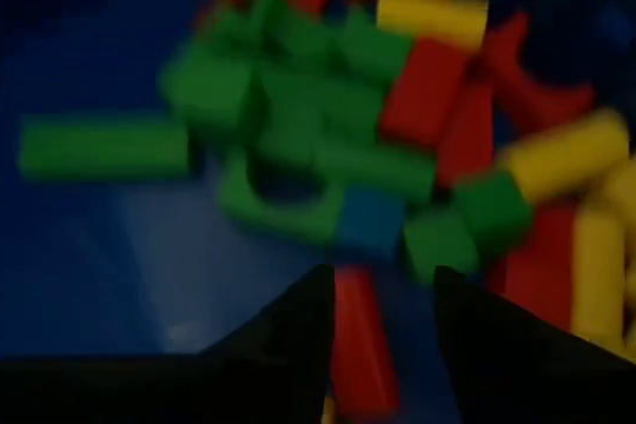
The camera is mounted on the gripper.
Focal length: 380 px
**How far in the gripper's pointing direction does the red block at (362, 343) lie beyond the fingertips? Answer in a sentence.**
The along-axis distance from the fingertips to the red block at (362, 343) works out to 0.034 m.

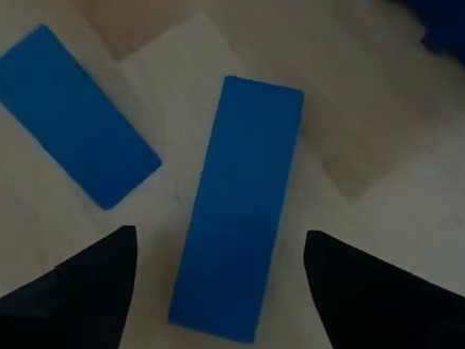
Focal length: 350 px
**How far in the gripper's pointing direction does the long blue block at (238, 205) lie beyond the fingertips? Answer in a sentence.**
The along-axis distance from the fingertips to the long blue block at (238, 205) works out to 0.011 m.

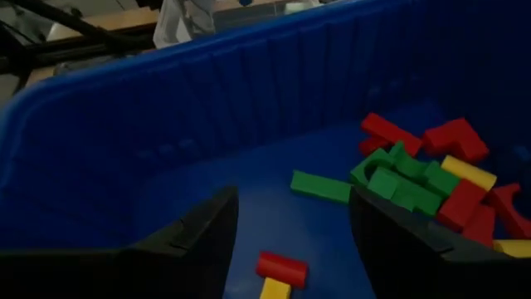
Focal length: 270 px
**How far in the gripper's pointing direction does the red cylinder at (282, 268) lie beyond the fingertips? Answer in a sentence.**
The along-axis distance from the fingertips to the red cylinder at (282, 268) works out to 0.151 m.

